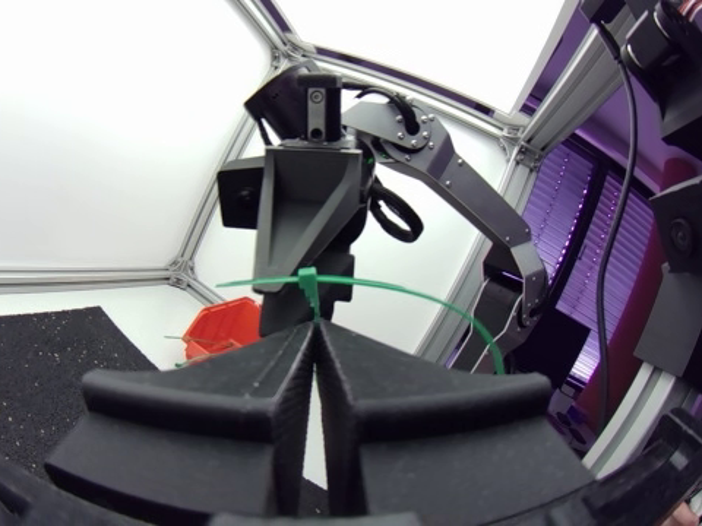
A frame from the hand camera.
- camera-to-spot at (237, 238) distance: 0.899 m
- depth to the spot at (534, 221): 2.356 m
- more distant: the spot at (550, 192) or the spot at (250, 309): the spot at (550, 192)
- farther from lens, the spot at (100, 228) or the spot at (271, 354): the spot at (100, 228)
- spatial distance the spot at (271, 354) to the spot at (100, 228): 0.759 m
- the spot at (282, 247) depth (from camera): 0.138 m
